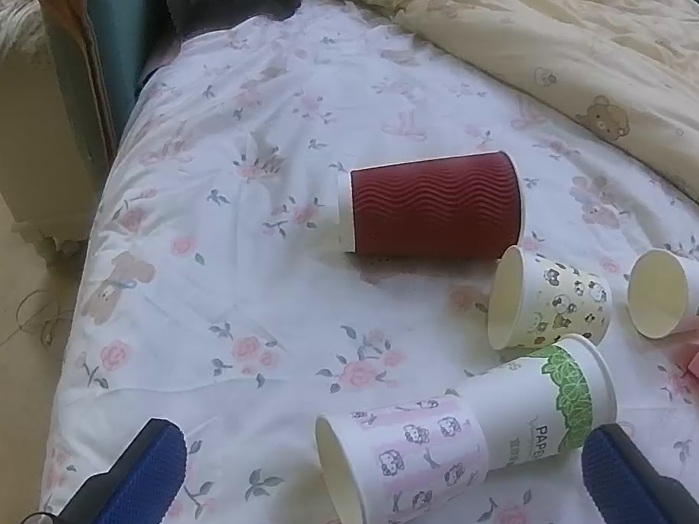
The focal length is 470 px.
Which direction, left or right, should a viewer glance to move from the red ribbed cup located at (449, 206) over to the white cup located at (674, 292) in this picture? Right.
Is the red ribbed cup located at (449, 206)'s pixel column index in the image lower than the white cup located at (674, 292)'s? Yes.
